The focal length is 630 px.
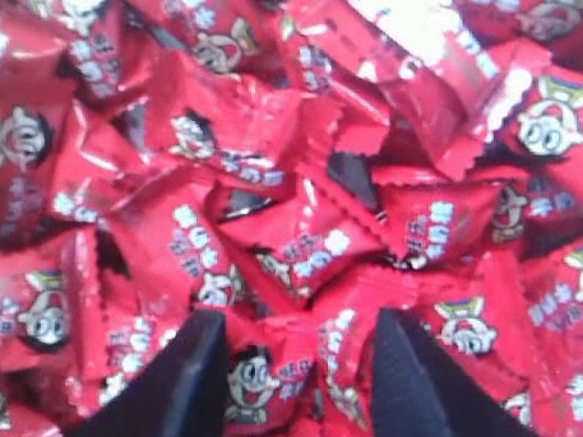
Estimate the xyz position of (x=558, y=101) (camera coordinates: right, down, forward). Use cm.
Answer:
(5.0, -2.2, 11.5)

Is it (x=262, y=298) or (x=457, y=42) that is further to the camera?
(x=262, y=298)

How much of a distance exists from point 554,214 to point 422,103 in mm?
42

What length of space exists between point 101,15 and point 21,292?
5.6cm

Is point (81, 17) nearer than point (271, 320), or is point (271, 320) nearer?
point (81, 17)

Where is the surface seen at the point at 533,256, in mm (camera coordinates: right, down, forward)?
(54, 8, 139)

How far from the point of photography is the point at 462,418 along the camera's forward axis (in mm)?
80

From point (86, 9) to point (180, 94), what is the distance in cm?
2.4

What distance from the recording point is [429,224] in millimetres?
131

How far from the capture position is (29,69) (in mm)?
122

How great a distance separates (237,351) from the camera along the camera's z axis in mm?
132

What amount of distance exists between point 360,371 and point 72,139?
0.253ft

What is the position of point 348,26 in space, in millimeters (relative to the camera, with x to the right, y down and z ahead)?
(10, -35, 113)

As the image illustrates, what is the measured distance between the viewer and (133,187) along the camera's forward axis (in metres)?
0.131

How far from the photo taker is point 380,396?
0.110 m

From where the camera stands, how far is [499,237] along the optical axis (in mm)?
140

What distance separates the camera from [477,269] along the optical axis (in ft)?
0.454

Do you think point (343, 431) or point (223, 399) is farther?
point (343, 431)

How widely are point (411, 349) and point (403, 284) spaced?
33mm

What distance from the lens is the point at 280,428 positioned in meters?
0.148
